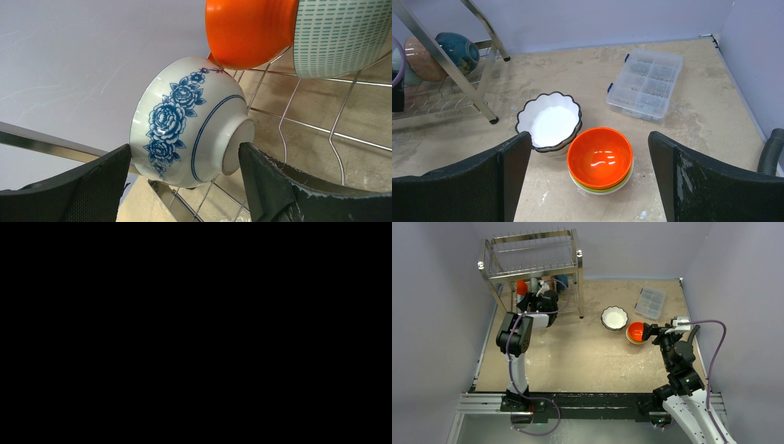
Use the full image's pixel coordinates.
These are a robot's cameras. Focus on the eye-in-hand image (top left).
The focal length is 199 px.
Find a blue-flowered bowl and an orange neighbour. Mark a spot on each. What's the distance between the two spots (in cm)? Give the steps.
Blue-flowered bowl: pixel (185, 124), depth ≈ 12.6 cm
Orange neighbour: pixel (249, 30), depth ≈ 15.4 cm
Offset across the image ≈ 8.7 cm
Depth offset = 15.4 - 12.6 = 2.8 cm
Total distance = √(offset across the image² + depth offset²) = √(8.7² + 2.8²) = 9.1 cm
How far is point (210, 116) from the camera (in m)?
0.130
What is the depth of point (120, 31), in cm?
30.3
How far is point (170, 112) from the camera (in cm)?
12.8
